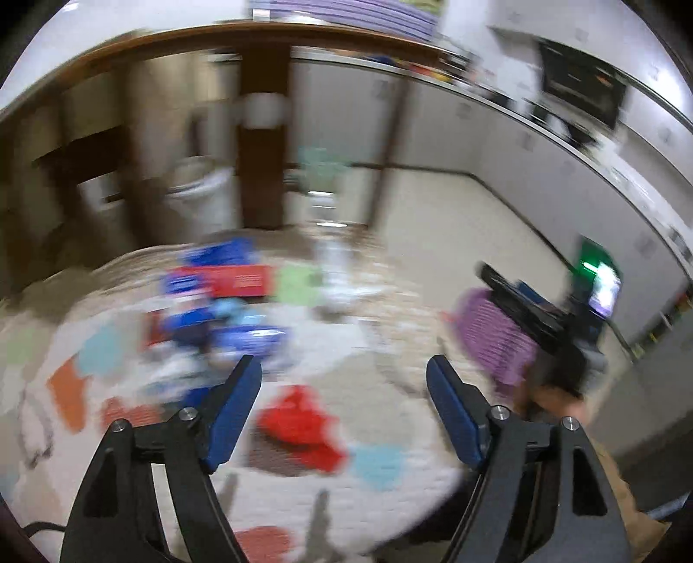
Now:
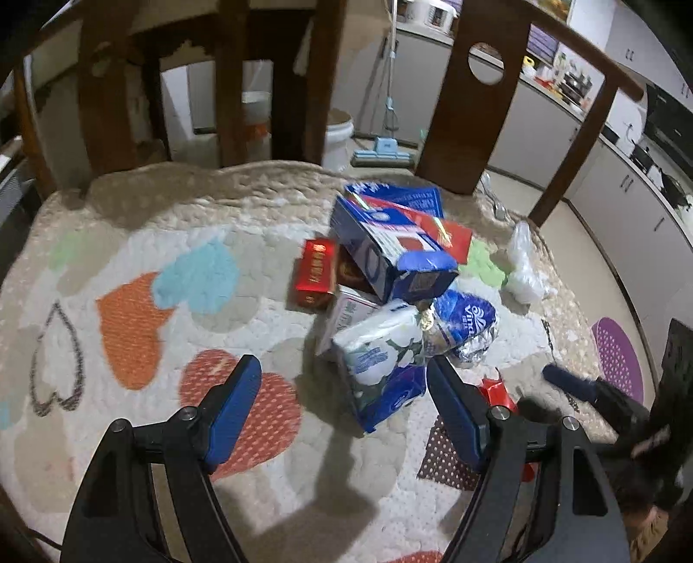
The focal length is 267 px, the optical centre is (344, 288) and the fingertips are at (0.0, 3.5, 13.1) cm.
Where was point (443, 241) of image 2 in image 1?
[240, 285]
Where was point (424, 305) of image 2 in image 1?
[206, 345]
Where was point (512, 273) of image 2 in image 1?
[320, 289]
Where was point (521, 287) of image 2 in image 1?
[325, 300]
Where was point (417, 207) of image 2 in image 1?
[220, 261]
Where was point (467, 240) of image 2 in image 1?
[267, 274]
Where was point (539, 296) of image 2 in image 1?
[347, 304]
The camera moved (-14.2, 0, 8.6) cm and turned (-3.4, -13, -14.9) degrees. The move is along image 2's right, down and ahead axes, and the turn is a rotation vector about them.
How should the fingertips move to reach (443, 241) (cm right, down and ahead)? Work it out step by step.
Same point in image 1: (240, 285)
Lens distortion: too large to triangulate
Depth by eye ≈ 25.8 cm
Right of the camera ≈ 10.2 cm
Down from the camera ≈ -4.8 cm
Offset = (right, down, depth) − fingertips = (10.2, -4.8, 25.8) − (0.0, 3.5, 13.1) = (10.2, -8.3, 12.7) cm
If I closed now, would that point be between the fingertips? no
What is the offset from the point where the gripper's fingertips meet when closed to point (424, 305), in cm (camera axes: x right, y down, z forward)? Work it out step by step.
Same point in image 1: (206, 345)
Lens distortion: too large to triangulate
Depth by eye ≈ 18.3 cm
Right of the camera ≈ 5.7 cm
Down from the camera ≈ 1.3 cm
Offset = (right, down, depth) − fingertips = (5.7, 1.3, 18.3) − (0.0, 3.5, 13.1) = (5.7, -2.2, 5.2) cm
If I closed now, would that point be between the fingertips? no
